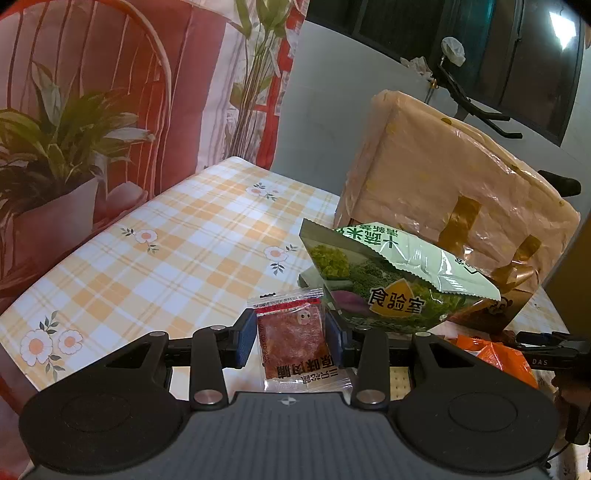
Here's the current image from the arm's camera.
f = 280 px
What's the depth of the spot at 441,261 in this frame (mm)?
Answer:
181 mm
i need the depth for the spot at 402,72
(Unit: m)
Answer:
1.234 m
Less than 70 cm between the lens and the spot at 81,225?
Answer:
yep
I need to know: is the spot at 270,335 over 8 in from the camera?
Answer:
nope
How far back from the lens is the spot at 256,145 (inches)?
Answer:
29.0 in
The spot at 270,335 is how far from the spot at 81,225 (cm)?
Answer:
32.6 cm
